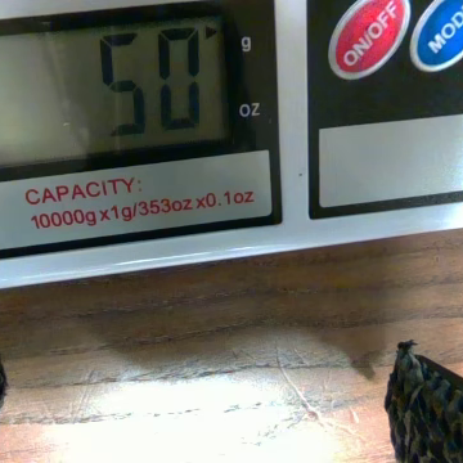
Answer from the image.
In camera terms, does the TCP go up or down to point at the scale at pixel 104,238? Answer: Up
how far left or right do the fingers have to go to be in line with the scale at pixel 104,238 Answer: 1.6 centimetres left
